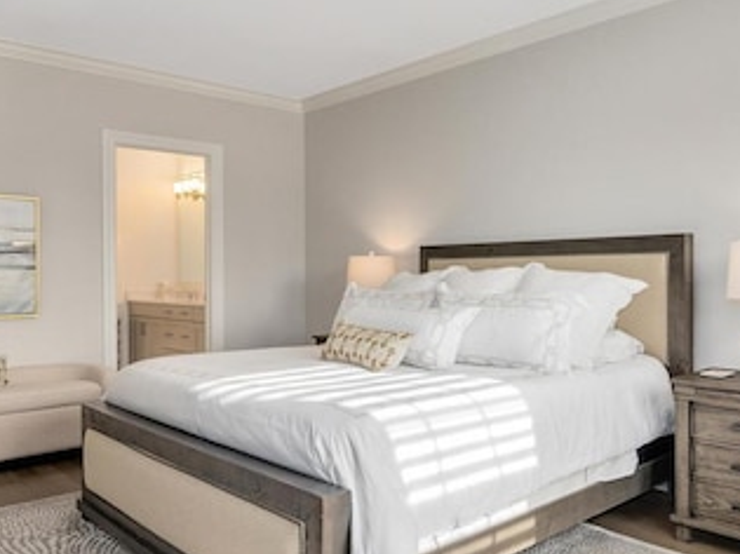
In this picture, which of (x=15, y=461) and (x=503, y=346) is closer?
(x=503, y=346)

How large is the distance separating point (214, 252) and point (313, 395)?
11.7 feet

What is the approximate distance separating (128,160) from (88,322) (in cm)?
283

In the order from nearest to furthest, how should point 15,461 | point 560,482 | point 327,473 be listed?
point 327,473 → point 560,482 → point 15,461

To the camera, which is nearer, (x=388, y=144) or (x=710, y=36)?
(x=710, y=36)

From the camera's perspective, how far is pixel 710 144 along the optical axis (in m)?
3.23

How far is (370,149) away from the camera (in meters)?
5.47

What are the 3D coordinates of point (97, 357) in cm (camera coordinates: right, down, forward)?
(-184, 56, 523)

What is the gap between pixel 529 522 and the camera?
8.41 ft

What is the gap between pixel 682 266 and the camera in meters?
3.26

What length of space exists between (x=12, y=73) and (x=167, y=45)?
1.01 meters

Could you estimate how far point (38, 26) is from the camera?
4.49m

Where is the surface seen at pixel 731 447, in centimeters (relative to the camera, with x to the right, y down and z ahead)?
(146, 69, 266)

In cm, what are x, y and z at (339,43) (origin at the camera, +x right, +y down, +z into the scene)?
(-17, -151, 459)

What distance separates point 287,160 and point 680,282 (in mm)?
3748

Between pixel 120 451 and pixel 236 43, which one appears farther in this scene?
pixel 236 43

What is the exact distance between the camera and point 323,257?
19.7ft

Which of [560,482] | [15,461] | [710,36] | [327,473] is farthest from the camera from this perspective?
[15,461]

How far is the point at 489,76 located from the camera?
446cm

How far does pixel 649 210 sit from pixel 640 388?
102cm

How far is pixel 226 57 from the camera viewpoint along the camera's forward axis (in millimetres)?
4970

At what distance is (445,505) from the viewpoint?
7.10 ft

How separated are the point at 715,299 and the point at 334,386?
6.35 feet
